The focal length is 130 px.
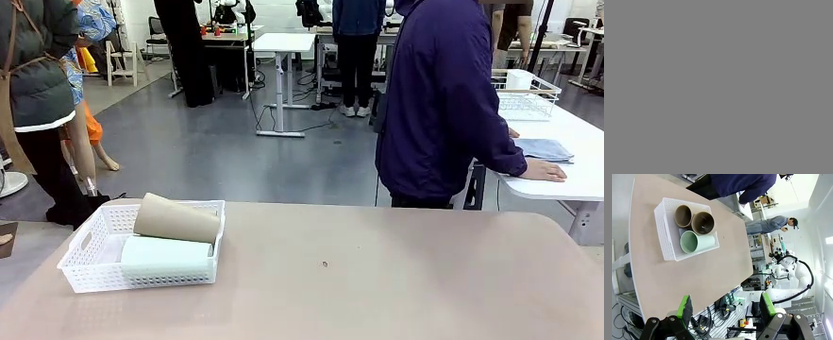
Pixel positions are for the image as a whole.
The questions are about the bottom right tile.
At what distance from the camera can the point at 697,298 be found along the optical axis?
59.2 centimetres

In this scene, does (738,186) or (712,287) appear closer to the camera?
(712,287)

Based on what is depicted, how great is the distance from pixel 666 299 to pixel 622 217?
3.650 ft

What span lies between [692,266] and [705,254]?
6.01 inches

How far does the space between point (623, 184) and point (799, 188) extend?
15.309 feet

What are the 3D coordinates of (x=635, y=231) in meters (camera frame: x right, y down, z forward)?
(-0.282, -0.093, 0.347)

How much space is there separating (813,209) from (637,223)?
5.028 meters

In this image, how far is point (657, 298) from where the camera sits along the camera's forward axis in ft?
1.276

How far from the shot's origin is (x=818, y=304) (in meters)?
3.649

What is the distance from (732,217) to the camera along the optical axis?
139.8 cm

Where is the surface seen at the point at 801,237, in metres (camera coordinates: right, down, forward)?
(3.283, -0.909, 4.250)

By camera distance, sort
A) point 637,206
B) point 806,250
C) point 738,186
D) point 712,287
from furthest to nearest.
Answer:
point 806,250, point 738,186, point 712,287, point 637,206

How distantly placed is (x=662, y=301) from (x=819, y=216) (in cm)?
467.7

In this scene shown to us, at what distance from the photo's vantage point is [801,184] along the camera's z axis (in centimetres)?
300.6

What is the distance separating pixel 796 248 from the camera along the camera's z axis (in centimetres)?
441.5

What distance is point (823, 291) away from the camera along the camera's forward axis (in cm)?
331.2

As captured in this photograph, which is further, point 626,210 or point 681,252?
point 626,210

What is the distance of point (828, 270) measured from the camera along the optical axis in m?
3.000

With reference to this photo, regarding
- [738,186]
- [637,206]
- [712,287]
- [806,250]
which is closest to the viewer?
[637,206]

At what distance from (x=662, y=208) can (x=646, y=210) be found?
0.073m

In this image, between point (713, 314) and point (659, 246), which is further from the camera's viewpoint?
point (713, 314)

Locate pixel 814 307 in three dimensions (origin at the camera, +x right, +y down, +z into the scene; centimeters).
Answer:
(381.5, 194.2, 374.7)

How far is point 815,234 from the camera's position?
11.753 feet
